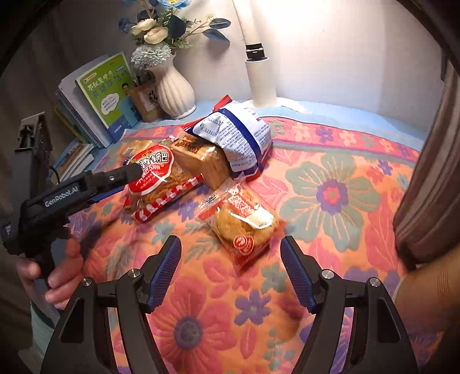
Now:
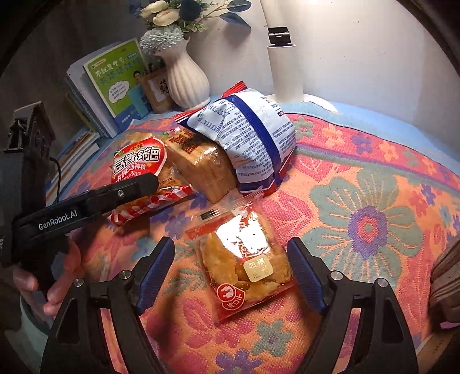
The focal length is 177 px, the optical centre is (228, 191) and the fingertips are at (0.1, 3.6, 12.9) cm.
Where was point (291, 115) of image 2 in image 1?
[267, 118]
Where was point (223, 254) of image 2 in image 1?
[230, 220]
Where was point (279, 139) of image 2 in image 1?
[259, 137]
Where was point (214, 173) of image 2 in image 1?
[215, 166]
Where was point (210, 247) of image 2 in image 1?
[219, 217]
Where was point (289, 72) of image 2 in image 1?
[264, 80]
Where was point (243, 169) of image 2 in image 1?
[235, 161]
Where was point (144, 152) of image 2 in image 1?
[156, 156]
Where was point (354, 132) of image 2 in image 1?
[318, 126]
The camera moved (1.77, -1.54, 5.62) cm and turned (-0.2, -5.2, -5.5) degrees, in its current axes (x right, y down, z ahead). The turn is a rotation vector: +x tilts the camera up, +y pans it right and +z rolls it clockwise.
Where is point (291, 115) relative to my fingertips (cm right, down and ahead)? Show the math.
Same point in image 1: (267, 118)
Lens distortion: too large to triangulate
Depth ≈ 19.3 cm
Right of the camera ≈ 7.7 cm
Down from the camera ≈ -9.4 cm
From the fingertips = (right, down, depth) - fingertips = (7.7, -9.4, 19.3) - (0.1, 3.6, 12.9) = (7.6, -13.0, 6.4) cm
Between the fingers? no
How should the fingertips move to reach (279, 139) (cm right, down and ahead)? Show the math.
Same point in image 1: (259, 137)
Lens distortion: small
Corrected for the turn = (259, 137) rotated by (0.2, 5.2, 5.5) degrees = (281, 139)
Shift in x = 281 - 279 = 2 px, too small to triangulate
Depth ≈ 14.1 cm
Right of the camera ≈ 4.4 cm
Down from the camera ≈ -4.5 cm
From the fingertips = (right, down, depth) - fingertips = (4.4, -4.5, 14.1) - (0.1, 3.6, 12.9) = (4.3, -8.1, 1.2) cm
Between the fingers? no
